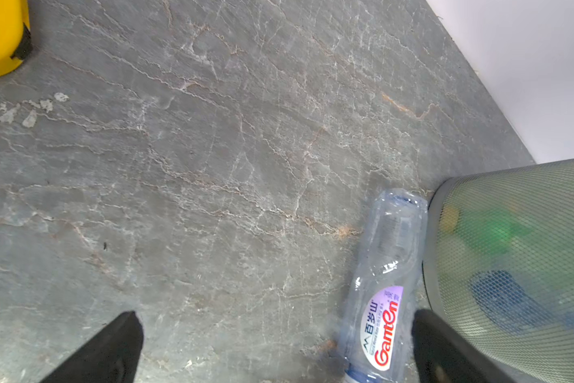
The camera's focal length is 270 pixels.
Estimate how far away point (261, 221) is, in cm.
23.7
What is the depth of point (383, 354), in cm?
22.0
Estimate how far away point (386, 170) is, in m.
0.324
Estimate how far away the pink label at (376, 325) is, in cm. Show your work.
Physical size ≈ 2.7 cm
Edge pixels: (361, 323), (394, 329)
Size in the image = √((394 − 361)² + (329 − 323)²) = 34 px
Depth = focal length × physical size ÷ size in the image = 270 × 2.7 ÷ 34 = 21.4 cm
